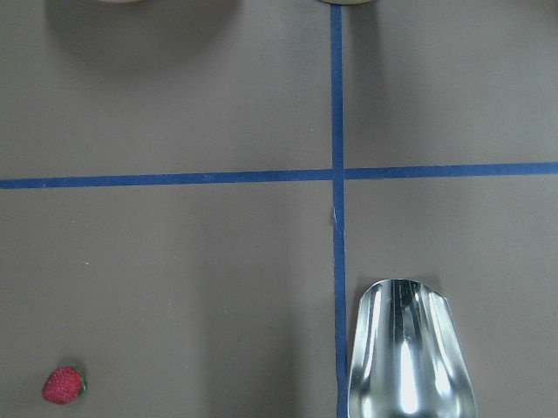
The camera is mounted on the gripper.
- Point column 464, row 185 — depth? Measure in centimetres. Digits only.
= 35.2
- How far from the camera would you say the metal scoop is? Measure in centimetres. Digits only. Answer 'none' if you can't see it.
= 33.1
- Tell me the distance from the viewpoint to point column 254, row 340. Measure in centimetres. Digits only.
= 36.7
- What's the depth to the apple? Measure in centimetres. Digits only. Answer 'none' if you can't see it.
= none
